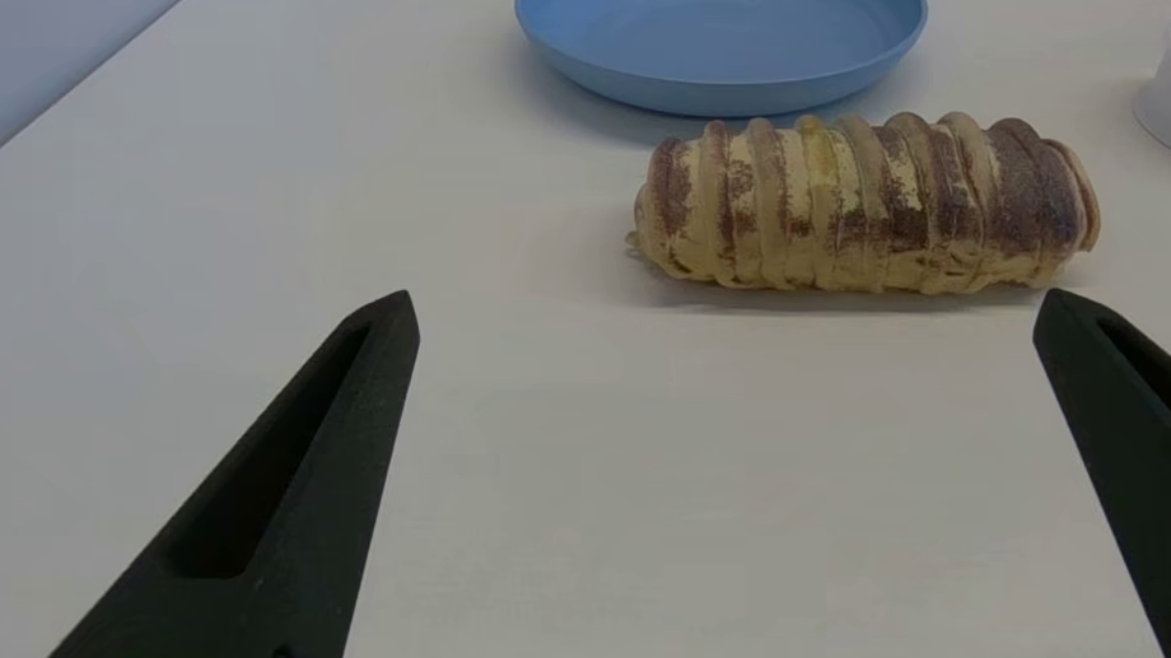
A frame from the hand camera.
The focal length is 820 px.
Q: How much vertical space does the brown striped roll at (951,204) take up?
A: It's 1.6 inches tall.
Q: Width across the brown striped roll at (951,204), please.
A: 2.3 inches wide.
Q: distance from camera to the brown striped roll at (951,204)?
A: About 10.0 inches.
